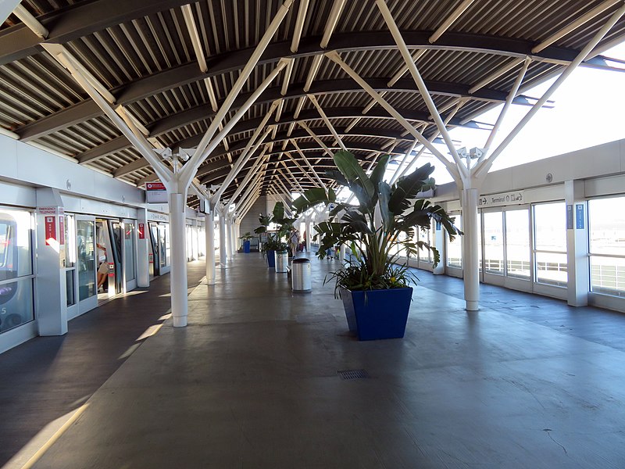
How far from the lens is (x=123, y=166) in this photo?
12.9m

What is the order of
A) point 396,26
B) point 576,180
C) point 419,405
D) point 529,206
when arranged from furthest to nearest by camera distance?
point 529,206 > point 576,180 > point 396,26 > point 419,405

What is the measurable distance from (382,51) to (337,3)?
358 cm

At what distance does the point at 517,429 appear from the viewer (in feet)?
12.4

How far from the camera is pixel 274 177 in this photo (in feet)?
133

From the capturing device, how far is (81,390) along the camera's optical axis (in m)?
5.20

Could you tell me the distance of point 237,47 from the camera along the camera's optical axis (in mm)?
8750

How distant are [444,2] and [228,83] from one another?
19.0 feet

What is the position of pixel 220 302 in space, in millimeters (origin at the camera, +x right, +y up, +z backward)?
(-2705, -2014, -11500)

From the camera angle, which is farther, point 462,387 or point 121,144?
point 121,144

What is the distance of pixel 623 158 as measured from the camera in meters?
8.62

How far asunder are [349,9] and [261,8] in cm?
213

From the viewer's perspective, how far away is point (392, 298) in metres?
6.98

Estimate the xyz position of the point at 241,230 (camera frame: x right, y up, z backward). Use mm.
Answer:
(-10611, 522, -57938)

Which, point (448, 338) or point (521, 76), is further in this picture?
point (521, 76)

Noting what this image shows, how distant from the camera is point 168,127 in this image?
423 inches

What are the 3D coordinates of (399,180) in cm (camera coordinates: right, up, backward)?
(165, 101, -738)

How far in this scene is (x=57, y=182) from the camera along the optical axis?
28.2 feet

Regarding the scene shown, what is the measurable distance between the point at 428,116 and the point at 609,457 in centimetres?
1379

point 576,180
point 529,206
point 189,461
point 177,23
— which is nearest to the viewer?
point 189,461

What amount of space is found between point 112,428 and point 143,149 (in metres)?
5.90

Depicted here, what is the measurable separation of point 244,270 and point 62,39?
54.6 feet

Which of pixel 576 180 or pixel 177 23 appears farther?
pixel 576 180
